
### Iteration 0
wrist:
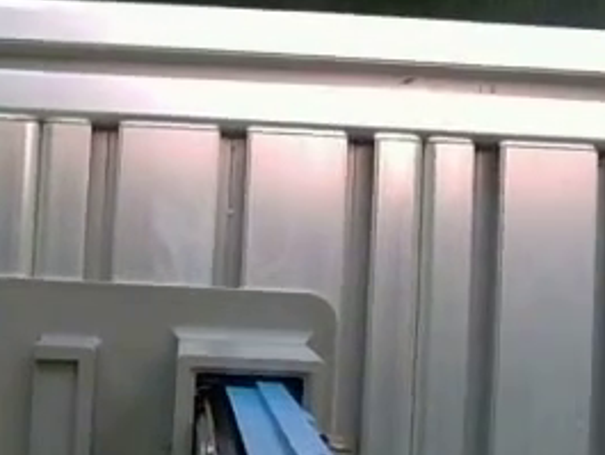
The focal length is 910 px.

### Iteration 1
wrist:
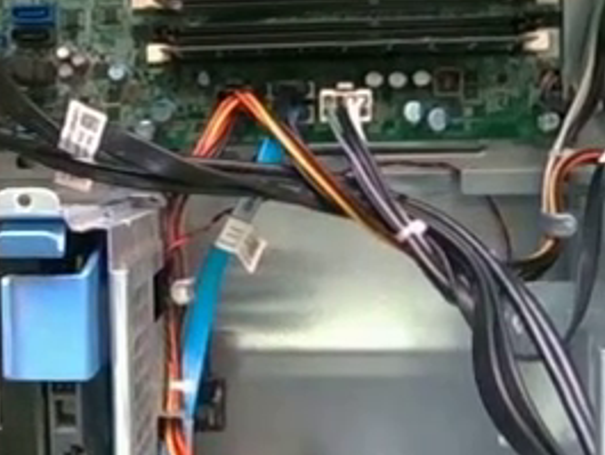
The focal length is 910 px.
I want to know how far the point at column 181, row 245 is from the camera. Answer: 31.2 cm
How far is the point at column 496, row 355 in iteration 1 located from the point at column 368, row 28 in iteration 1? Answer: 13.9 cm
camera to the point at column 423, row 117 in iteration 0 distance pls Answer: 28.5 cm
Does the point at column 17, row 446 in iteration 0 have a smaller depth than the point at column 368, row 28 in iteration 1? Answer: Yes
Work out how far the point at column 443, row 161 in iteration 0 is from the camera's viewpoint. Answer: 28.6 cm
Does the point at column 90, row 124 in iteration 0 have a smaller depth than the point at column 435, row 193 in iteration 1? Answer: Yes
